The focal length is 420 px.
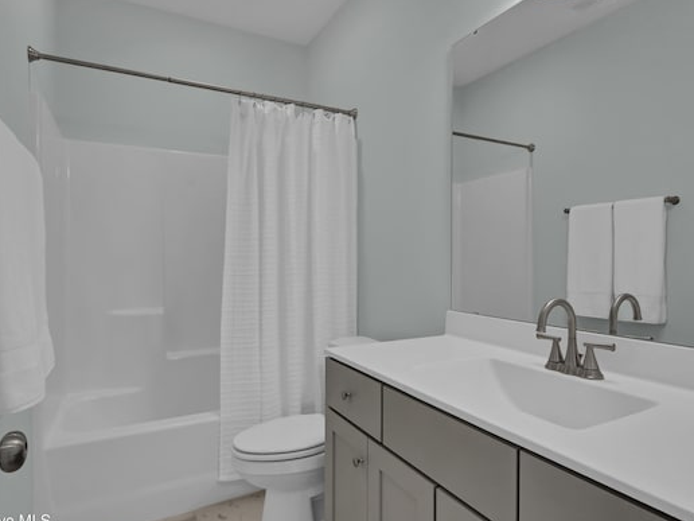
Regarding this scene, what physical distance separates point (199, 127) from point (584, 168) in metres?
2.38

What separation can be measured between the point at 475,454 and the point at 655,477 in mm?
311

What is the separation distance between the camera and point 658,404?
86 cm

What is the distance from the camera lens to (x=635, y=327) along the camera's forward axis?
1.08 meters

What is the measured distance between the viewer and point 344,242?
2.17m

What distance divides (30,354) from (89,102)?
1.94 metres

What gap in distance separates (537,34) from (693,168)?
0.67m

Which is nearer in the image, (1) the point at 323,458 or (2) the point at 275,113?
(1) the point at 323,458

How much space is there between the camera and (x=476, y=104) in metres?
1.58

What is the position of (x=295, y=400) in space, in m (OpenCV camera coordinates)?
(-0.25, 0.68, 2.06)

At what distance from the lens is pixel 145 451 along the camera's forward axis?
1888 mm

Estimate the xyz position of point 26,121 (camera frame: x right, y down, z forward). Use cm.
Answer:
(-122, -53, 165)

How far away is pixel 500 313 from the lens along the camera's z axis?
1485mm

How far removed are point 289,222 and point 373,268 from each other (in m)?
0.49

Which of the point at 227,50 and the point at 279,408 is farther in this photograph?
the point at 227,50

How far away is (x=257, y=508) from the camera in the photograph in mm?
2008

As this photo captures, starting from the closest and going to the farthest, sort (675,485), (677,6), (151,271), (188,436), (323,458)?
(675,485)
(677,6)
(323,458)
(188,436)
(151,271)

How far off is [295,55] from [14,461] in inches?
119

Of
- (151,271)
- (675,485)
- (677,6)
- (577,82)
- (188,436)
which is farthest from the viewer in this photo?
(151,271)

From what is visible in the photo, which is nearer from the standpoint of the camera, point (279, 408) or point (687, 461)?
point (687, 461)

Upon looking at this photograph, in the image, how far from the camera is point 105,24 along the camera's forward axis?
2512 mm

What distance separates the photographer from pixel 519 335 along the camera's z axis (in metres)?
1.38

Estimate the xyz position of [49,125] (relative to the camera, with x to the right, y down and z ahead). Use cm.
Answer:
(-142, -64, 207)
